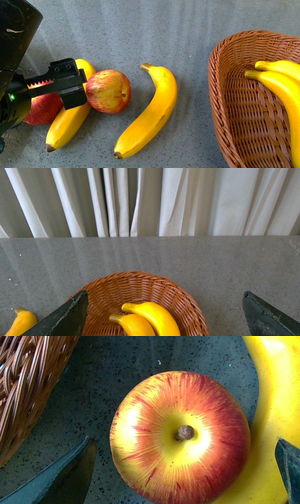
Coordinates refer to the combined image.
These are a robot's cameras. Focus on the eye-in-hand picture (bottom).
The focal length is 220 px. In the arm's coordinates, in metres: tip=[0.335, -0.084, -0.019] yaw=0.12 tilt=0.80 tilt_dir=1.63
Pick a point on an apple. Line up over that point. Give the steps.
Apple: pixel (179, 438)
Spot straight below the gripper: (182, 444)
Gap right in the picture: about -0.001 m
Gap up in the picture: about 0.003 m
Picture right, in the arm's axes = (cos(yaw), sin(yaw)) = (cos(0.12), sin(0.12)) = (0.993, 0.120)
Picture up, in the arm's axes = (-sin(yaw), cos(yaw)) = (-0.120, 0.993)
Move = gap right * picture right + gap up * picture up = -0.001 * (0.993, 0.120) + 0.003 * (-0.120, 0.993) = (-0.001, 0.003) m
Target = tip + move = (0.335, -0.084) + (-0.001, 0.003) = (0.334, -0.081) m
Distance to move = sqrt((-0.001)^2 + 0.003^2) = 0.003 m
Lined up before the move (within 0.02 m)? 0.003 < 0.02, so yes
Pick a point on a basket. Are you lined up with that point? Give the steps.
Basket: pixel (31, 345)
Spot straight below the gripper: (182, 444)
Gap right in the picture: about -0.071 m
Gap up in the picture: about 0.043 m
Picture right, in the arm's axes = (cos(yaw), sin(yaw)) = (cos(0.12), sin(0.12)) = (0.993, 0.120)
Picture up, in the arm's axes = (-sin(yaw), cos(yaw)) = (-0.120, 0.993)
Move = gap right * picture right + gap up * picture up = -0.071 * (0.993, 0.120) + 0.043 * (-0.120, 0.993) = (-0.076, 0.034) m
Target = tip + move = (0.335, -0.084) + (-0.076, 0.034) = (0.259, -0.050) m
Distance to move = sqrt((-0.076)^2 + 0.034^2) = 0.083 m
Lined up (within 0.02 m)? 0.083 >= 0.02, so no
